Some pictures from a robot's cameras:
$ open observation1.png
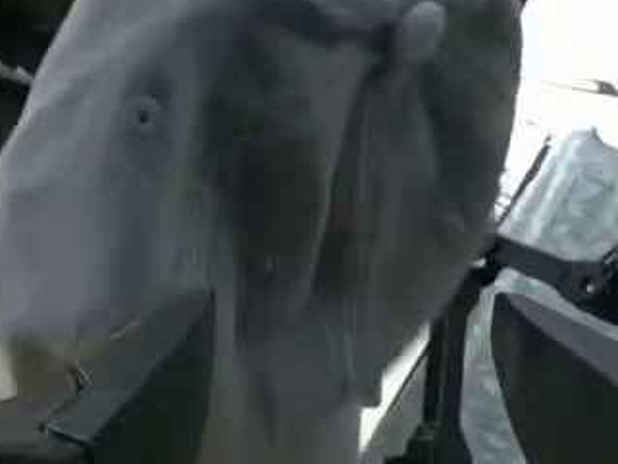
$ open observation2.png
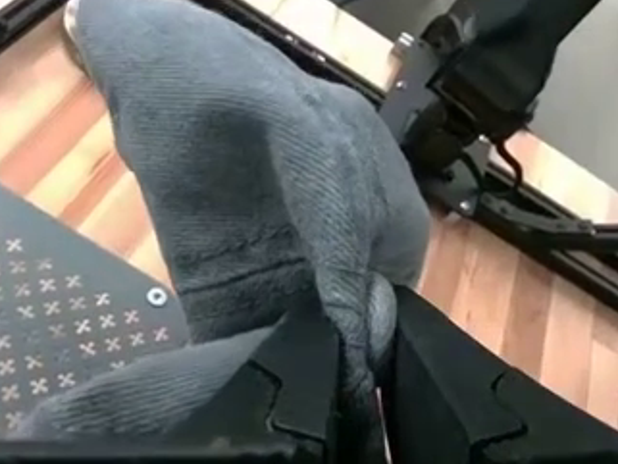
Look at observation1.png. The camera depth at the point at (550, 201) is 99.5 inches.
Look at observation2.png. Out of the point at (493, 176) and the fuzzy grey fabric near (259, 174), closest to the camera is the fuzzy grey fabric near (259, 174).
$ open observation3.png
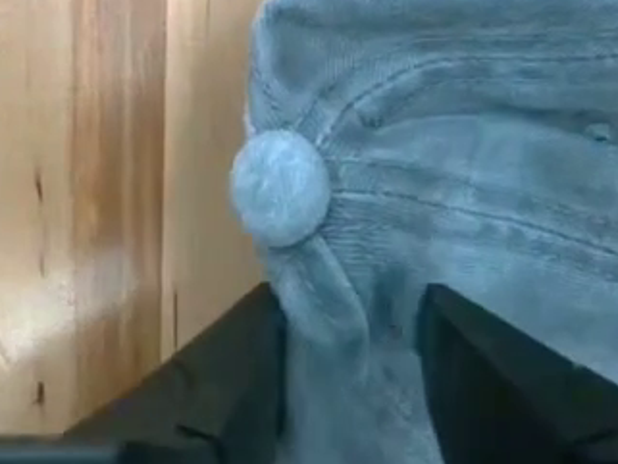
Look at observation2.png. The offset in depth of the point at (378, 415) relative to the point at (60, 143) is -15.3 inches.
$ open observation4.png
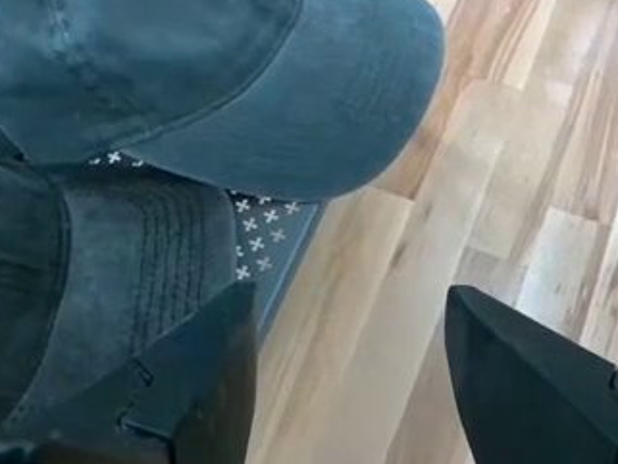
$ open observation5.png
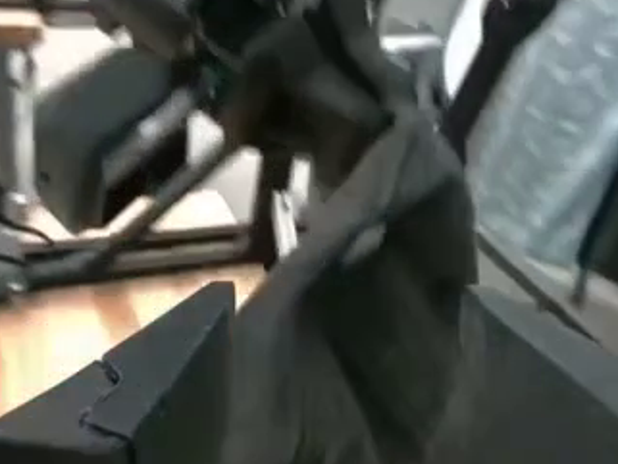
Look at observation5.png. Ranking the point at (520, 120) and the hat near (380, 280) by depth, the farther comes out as the point at (520, 120).
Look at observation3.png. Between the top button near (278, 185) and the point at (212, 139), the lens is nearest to the top button near (278, 185).
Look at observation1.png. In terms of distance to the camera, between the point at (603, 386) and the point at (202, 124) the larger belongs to the point at (202, 124).
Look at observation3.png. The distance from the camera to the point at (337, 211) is 4.0 inches.
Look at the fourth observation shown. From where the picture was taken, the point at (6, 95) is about 10.9 inches away.
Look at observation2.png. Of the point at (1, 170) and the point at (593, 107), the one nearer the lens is the point at (1, 170).
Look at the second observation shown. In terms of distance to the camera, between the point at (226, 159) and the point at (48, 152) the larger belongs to the point at (48, 152).
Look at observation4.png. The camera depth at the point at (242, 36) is 11.0 inches.
